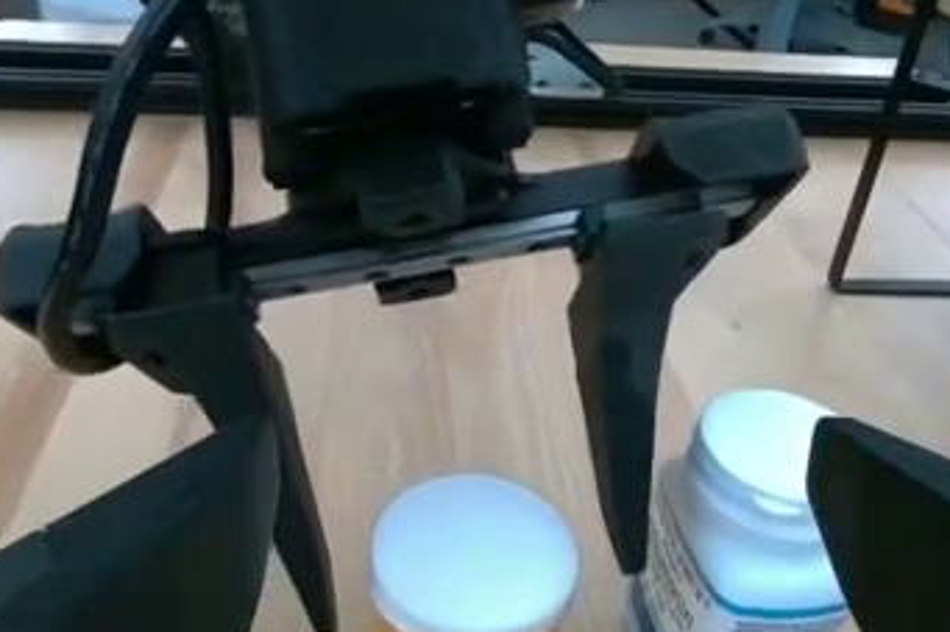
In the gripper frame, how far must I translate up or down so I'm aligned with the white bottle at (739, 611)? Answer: down 80 millimetres
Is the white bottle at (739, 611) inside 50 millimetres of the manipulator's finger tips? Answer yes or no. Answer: no
